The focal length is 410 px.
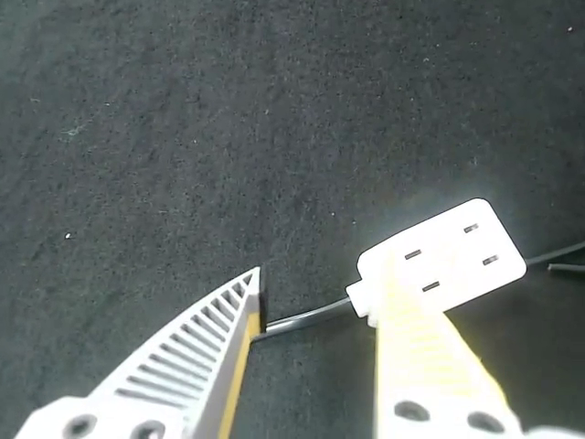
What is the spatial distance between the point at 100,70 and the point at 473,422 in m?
0.213

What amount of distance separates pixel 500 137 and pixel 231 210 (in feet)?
0.375

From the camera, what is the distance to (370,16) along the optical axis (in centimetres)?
19.2

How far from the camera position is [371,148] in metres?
0.176

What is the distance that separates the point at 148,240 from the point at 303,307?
0.241 ft

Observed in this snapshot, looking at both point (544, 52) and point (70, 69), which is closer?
point (544, 52)

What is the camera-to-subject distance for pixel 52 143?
20.1cm

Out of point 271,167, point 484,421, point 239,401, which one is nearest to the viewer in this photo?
point 484,421

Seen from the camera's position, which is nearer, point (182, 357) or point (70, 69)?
point (182, 357)

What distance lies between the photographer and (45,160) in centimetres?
19.9

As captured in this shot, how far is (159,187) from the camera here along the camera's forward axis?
0.187 metres

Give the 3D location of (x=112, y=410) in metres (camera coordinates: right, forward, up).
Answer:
(-0.030, 0.074, -0.034)

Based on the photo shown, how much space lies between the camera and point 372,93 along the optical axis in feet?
0.598

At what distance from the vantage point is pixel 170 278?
0.175 metres

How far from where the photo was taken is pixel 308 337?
16.1 cm

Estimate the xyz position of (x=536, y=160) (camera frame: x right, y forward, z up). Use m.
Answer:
(0.100, 0.165, 0.022)

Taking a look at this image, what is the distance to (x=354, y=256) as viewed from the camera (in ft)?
0.544

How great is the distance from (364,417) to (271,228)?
0.259 feet

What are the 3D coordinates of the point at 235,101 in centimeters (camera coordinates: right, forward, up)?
(-2.2, 19.2, 5.2)

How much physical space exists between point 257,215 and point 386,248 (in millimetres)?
56

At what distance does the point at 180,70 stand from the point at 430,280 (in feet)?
0.484

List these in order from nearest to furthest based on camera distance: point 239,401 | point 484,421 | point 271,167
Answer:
point 484,421, point 239,401, point 271,167

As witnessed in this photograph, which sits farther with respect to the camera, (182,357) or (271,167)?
(271,167)
